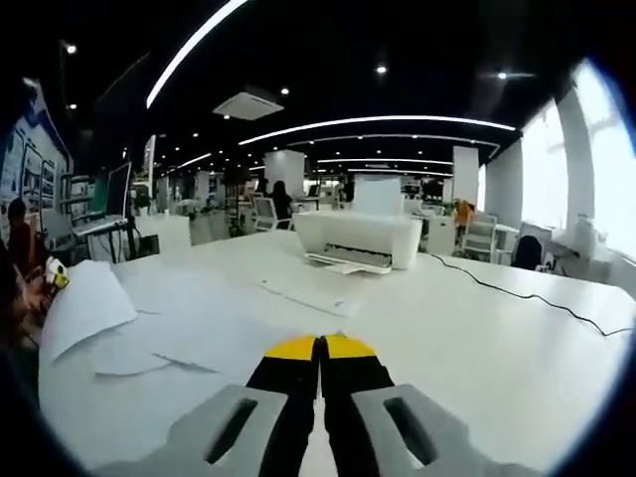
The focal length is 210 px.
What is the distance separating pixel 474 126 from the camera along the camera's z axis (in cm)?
310.9

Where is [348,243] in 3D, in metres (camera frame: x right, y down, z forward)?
(0.100, 0.008, 0.705)

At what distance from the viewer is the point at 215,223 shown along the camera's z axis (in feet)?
17.058

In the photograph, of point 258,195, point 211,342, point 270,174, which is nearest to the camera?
point 211,342

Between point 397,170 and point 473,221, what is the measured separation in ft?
10.727

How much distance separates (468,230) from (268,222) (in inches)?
114.54

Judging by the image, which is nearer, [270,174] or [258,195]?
[258,195]

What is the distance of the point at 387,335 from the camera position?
0.307 m

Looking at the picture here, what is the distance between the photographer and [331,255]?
2.266ft

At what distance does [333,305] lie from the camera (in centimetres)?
40.8

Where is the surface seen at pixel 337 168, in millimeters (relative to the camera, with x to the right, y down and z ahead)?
(503, -1954, 5374)

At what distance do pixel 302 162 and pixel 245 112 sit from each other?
8.441 feet

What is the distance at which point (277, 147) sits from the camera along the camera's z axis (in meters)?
5.303

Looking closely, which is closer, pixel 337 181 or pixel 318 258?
pixel 318 258

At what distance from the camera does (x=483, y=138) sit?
3456 mm

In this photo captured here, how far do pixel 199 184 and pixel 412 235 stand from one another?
5.900 meters

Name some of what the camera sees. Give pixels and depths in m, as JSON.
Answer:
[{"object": "table", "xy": [477, 339], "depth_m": 0.256}]

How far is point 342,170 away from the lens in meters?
5.364
